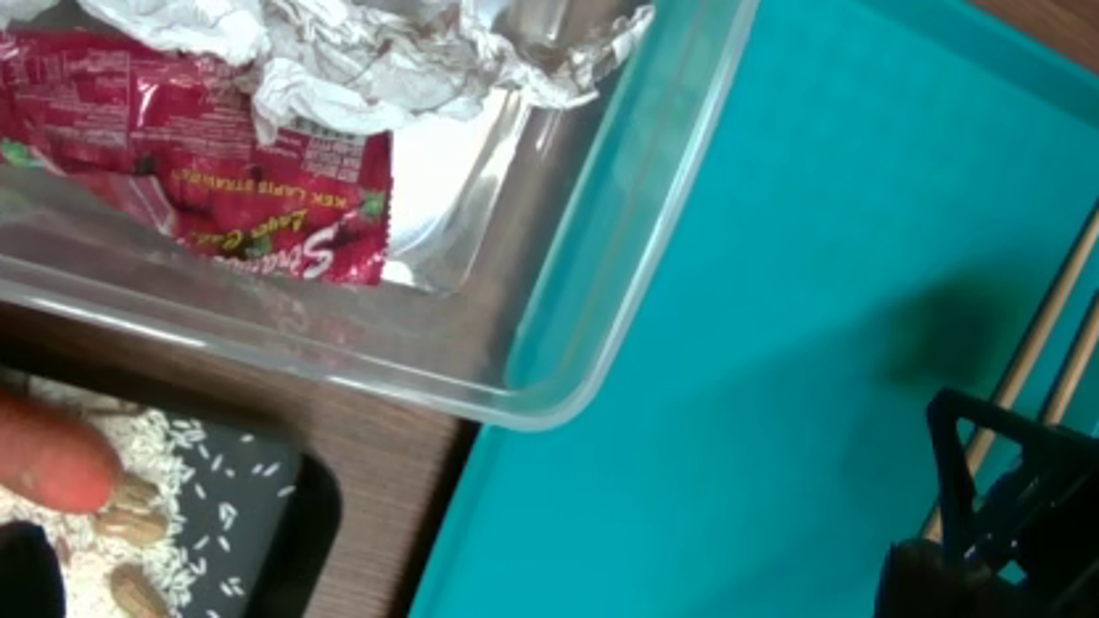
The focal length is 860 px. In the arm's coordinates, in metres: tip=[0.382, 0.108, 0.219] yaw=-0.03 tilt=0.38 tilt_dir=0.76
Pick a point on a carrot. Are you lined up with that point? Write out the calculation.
Carrot: at (40, 452)
Going straight down, the gripper lands at: (308, 269)
Error right in the image ≈ -0.083 m
Error up in the image ≈ -0.060 m
Image right, in the arm's axes = (cos(yaw), sin(yaw)) = (cos(-0.03), sin(-0.03)) = (1.000, -0.030)
Image up, in the arm's axes = (-sin(yaw), cos(yaw)) = (0.030, 1.000)
Move = error right · image right + error up · image up = -0.083 · (1.000, -0.030) + (-0.060) · (0.030, 1.000) = (-0.085, -0.058) m
New position = tip + move = (0.382, 0.108) + (-0.085, -0.058) = (0.297, 0.050) m
Length of the move = √((-0.085)² + (-0.058)²) = 0.103 m
Lined up (within 0.02 m)? 0.103 ≥ 0.02, so no
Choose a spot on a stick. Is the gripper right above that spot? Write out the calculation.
Stick: at (1063, 286)
Going straight down, the gripper lands at: (308, 269)
Error right in the image ≈ 0.353 m
Error up in the image ≈ -0.029 m
Image right, in the arm's axes = (cos(yaw), sin(yaw)) = (cos(-0.03), sin(-0.03)) = (1.000, -0.030)
Image up, in the arm's axes = (-sin(yaw), cos(yaw)) = (0.030, 1.000)
Move = error right · image right + error up · image up = 0.353 · (1.000, -0.030) + (-0.029) · (0.030, 1.000) = (0.352, -0.040) m
New position = tip + move = (0.382, 0.108) + (0.352, -0.040) = (0.734, 0.068) m
Length of the move = √(0.352² + (-0.040)²) = 0.354 m
Lined up (within 0.02 m)? 0.354 ≥ 0.02, so no
